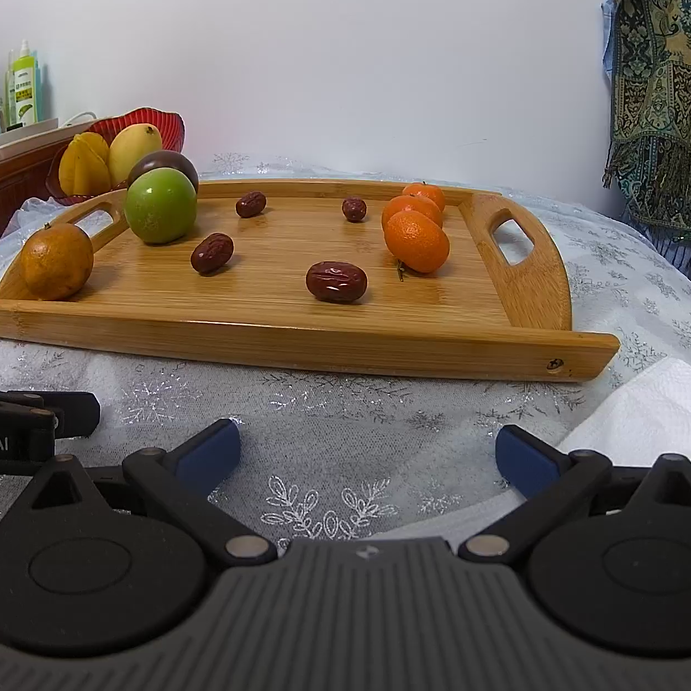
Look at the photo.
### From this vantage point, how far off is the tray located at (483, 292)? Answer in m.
0.238 m, roughly.

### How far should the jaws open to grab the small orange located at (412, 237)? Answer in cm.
Maybe 3.0 cm.

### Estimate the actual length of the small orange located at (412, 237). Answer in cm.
4.2 cm or so.

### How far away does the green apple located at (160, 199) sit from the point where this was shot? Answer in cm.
I'd estimate 26.1 cm.

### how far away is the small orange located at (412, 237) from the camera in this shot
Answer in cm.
Depth: 23.4 cm.

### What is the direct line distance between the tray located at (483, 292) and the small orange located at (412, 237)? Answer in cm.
I'd say 5.3 cm.

